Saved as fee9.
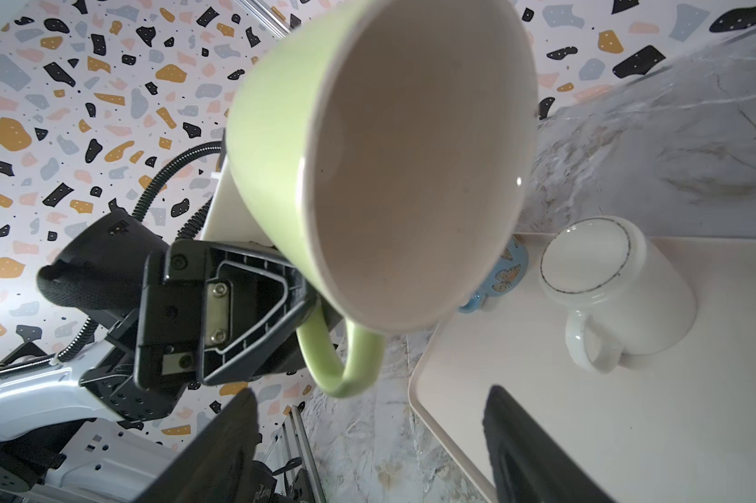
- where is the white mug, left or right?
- right
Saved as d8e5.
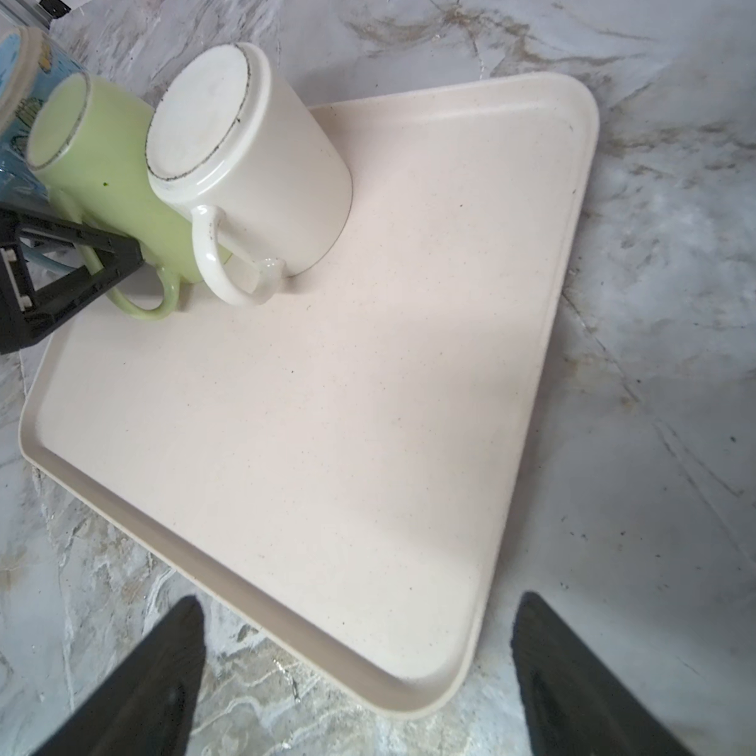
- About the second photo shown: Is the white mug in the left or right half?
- left
